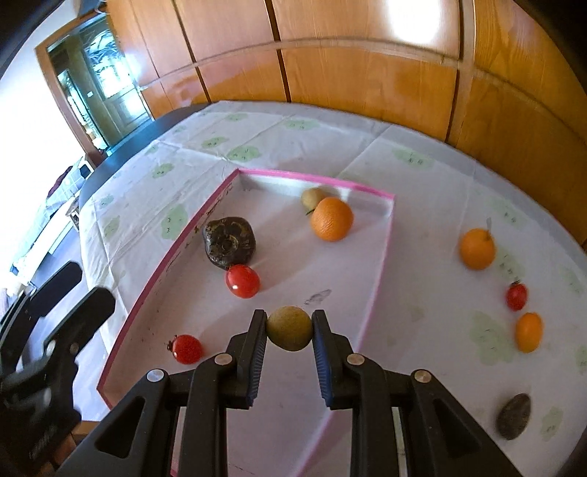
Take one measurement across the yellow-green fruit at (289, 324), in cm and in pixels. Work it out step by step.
True span ≈ 2.3 cm
Endpoints: (289, 305), (289, 351)
Span in the image = 351 − 305 = 46 px
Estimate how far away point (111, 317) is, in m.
0.203
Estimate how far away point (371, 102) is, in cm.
33.6
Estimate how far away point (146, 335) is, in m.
0.184
